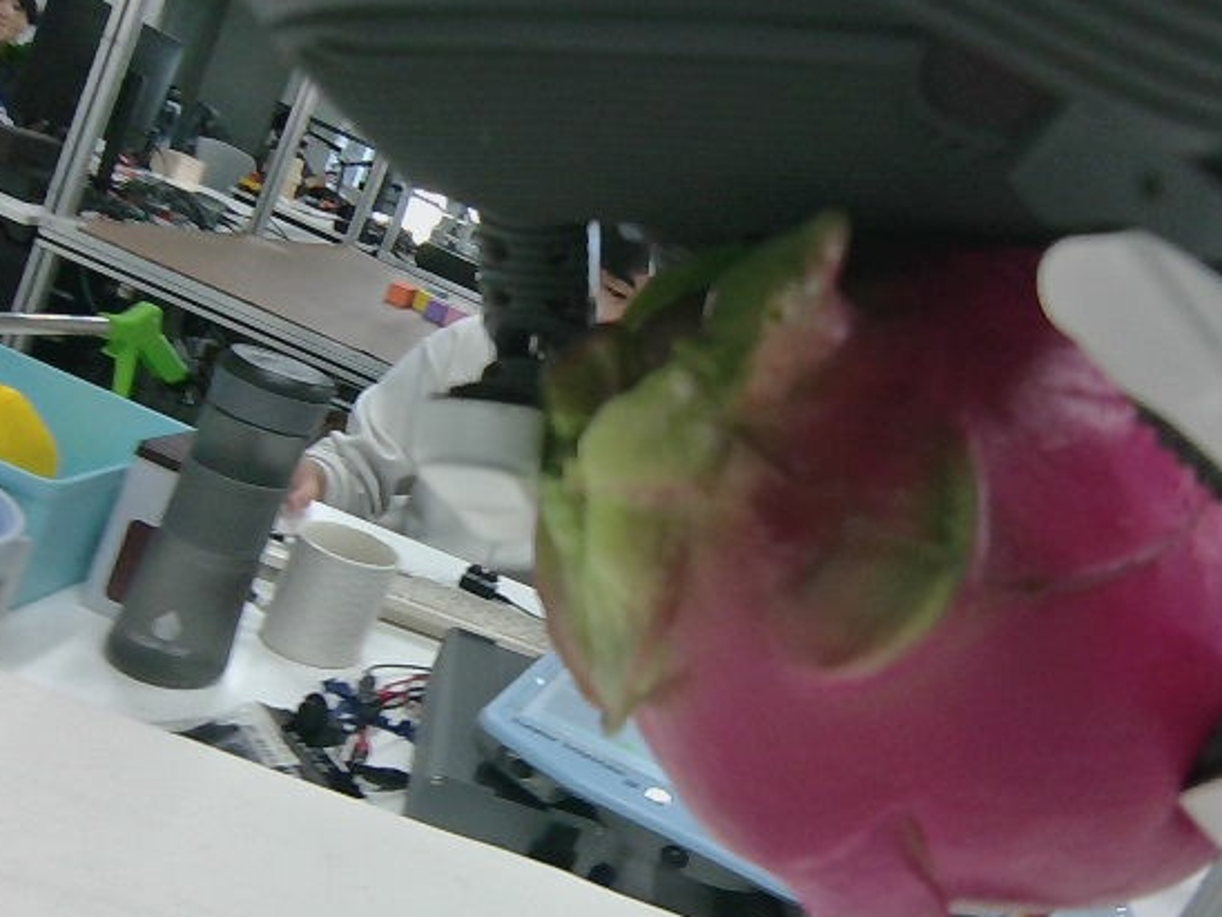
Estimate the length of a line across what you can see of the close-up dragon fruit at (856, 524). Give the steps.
Actual span ≈ 8.8 cm
Edge pixels: (649, 283), (1167, 885)
Apparent span = sqrt((1167 - 649)^2 + (885 - 283)^2) = 794 px
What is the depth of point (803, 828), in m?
0.112
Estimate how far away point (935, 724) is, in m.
0.105
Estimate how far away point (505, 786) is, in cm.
64.0
